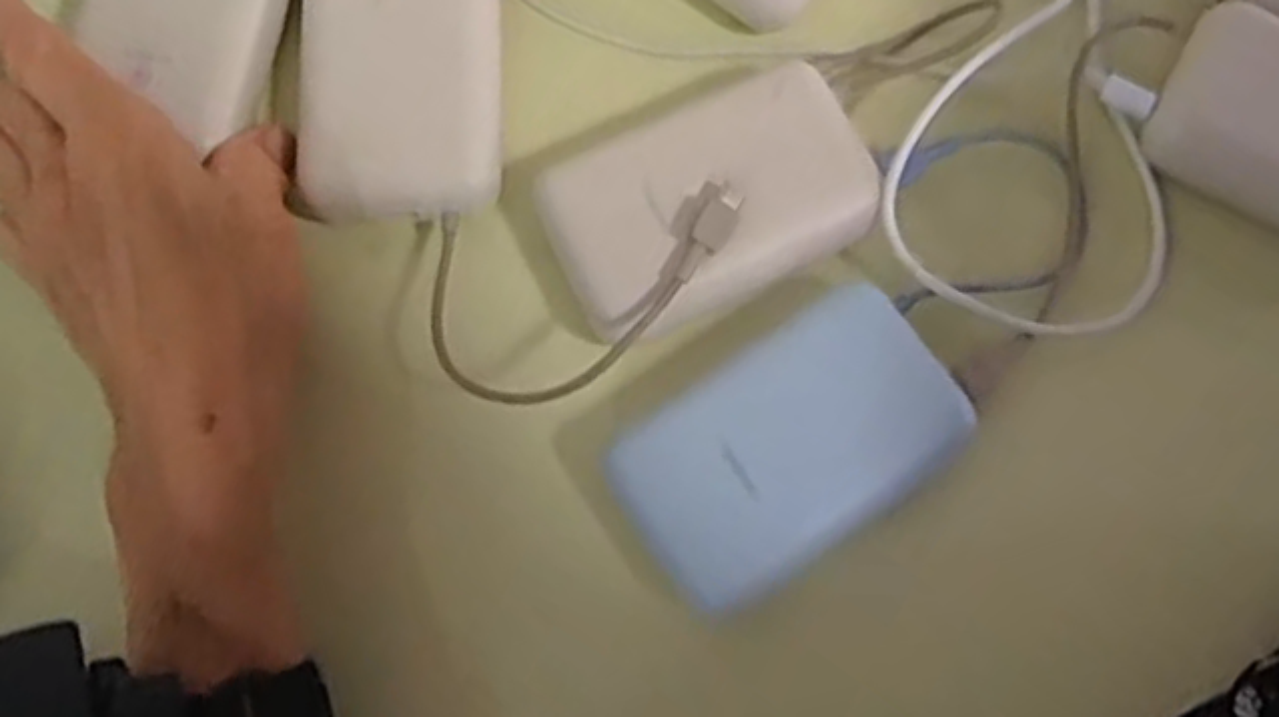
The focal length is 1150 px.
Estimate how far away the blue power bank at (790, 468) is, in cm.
34.5
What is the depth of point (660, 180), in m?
0.350
